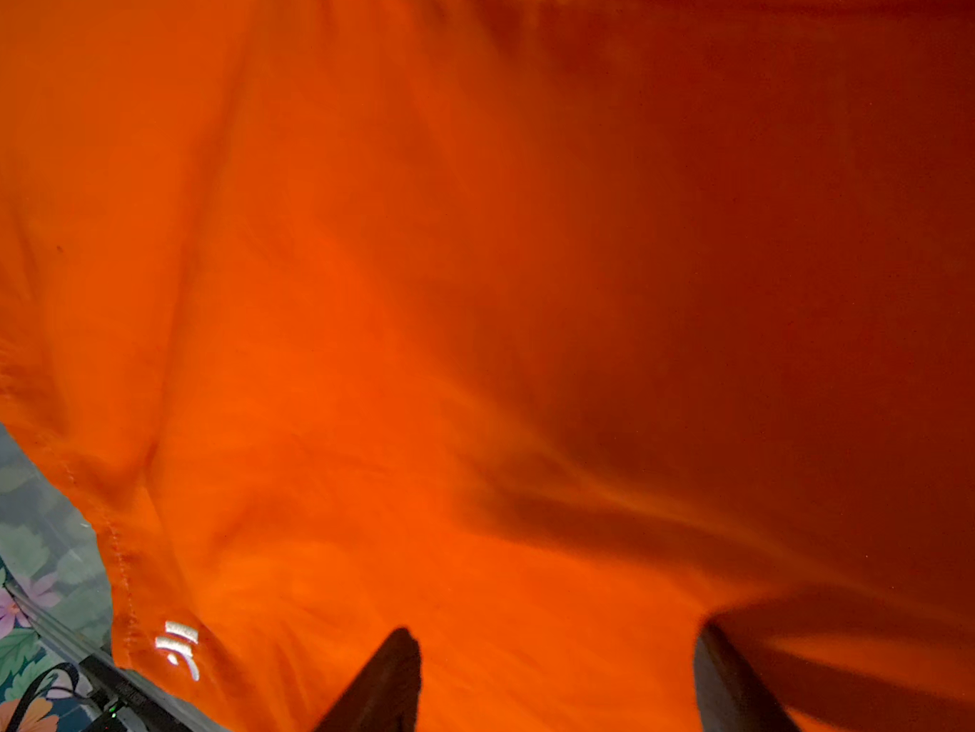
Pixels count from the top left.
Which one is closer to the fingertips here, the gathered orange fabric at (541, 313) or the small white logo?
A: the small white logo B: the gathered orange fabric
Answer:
B
